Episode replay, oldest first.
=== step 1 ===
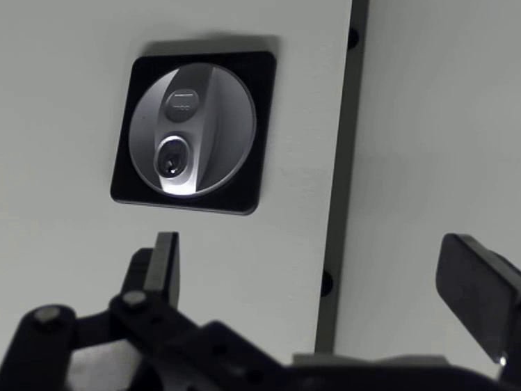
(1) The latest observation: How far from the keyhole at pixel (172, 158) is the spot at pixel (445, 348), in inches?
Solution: 7 inches
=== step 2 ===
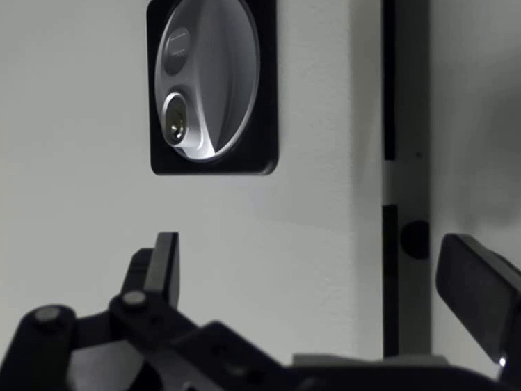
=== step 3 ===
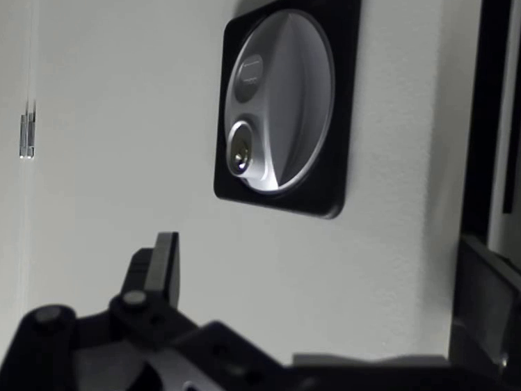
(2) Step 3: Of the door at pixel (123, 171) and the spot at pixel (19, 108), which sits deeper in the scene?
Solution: the spot at pixel (19, 108)
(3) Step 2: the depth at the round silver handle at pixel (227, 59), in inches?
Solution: 8 inches
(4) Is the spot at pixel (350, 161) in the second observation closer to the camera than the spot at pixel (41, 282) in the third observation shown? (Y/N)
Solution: Y
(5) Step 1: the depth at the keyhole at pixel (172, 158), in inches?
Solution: 10 inches
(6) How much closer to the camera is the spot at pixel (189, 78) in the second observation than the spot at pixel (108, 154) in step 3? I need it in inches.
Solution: 10 inches
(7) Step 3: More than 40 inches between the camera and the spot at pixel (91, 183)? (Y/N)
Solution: N
